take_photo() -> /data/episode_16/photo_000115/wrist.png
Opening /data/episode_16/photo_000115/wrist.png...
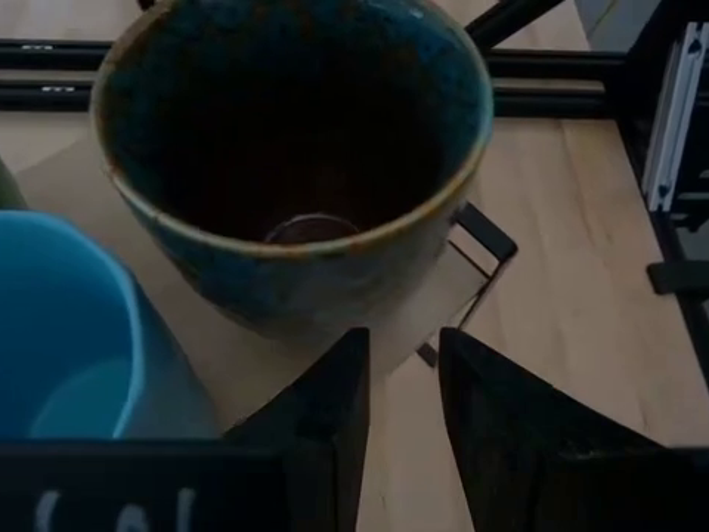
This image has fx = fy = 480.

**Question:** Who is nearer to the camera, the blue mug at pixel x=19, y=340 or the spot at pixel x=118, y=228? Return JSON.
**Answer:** {"value": "blue mug at pixel x=19, y=340"}

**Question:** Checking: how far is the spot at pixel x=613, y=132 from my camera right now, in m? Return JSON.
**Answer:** {"value_m": 0.466}

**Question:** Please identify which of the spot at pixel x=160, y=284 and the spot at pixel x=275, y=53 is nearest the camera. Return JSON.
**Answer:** {"value": "spot at pixel x=275, y=53"}

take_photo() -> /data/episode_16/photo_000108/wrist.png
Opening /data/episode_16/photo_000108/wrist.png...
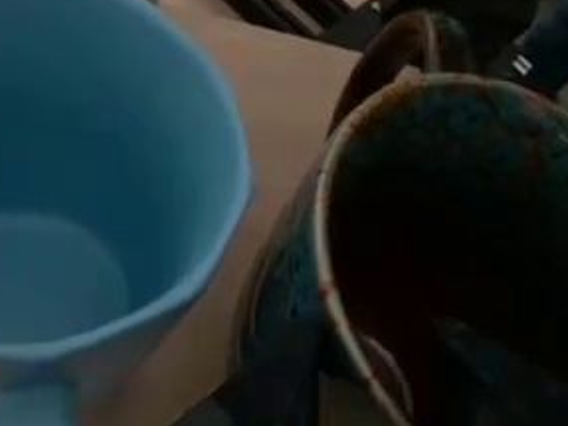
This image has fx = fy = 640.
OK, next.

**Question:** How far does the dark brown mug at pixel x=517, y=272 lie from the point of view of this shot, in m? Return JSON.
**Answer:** {"value_m": 0.180}

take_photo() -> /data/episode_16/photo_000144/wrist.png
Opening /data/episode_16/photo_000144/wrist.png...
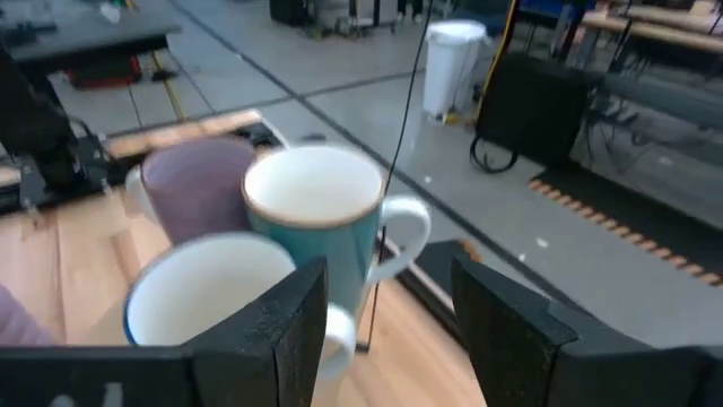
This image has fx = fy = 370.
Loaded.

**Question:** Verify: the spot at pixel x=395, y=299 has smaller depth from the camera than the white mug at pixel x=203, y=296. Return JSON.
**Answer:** {"value": false}

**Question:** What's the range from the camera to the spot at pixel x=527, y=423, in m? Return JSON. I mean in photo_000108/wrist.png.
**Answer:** {"value_m": 0.066}

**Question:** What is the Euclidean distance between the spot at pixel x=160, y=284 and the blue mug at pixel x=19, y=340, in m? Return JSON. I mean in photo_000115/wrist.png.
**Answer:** {"value_m": 0.066}

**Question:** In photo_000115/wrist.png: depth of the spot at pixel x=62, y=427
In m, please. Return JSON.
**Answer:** {"value_m": 0.181}

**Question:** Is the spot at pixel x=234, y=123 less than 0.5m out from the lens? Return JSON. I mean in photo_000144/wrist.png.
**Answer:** {"value": false}

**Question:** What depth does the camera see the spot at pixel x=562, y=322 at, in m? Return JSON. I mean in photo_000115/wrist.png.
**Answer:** {"value_m": 0.371}

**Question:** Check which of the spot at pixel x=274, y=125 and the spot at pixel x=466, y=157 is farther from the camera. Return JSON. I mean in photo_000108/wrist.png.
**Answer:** {"value": "spot at pixel x=274, y=125"}

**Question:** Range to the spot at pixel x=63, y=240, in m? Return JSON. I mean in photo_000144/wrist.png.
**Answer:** {"value_m": 0.554}

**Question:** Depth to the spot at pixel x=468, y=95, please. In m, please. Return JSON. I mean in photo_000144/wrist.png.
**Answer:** {"value_m": 3.110}

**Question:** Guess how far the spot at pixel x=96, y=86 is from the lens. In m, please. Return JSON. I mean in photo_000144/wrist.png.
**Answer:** {"value_m": 3.069}

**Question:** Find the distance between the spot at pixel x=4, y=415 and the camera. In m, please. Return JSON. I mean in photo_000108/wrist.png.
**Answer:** {"value_m": 0.104}

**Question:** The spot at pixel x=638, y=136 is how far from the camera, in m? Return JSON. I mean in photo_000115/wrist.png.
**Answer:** {"value_m": 0.449}

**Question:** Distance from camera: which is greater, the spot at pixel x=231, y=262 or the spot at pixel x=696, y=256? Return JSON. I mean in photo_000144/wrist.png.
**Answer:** {"value": "spot at pixel x=696, y=256"}

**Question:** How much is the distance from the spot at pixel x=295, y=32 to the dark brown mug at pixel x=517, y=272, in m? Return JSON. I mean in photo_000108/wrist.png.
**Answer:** {"value_m": 0.365}

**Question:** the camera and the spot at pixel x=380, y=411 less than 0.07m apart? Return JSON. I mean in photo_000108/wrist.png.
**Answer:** {"value": false}

